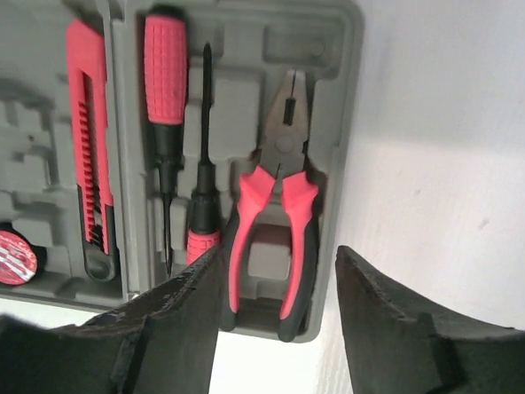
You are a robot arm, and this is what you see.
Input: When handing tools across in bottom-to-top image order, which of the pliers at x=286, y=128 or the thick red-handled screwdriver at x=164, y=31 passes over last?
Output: The thick red-handled screwdriver
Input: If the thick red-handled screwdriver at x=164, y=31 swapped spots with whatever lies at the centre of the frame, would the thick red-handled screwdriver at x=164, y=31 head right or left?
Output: Right
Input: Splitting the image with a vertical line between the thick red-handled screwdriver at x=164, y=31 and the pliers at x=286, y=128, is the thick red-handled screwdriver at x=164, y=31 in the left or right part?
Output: Left
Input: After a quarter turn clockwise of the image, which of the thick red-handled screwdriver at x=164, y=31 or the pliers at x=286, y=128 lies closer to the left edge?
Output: The pliers
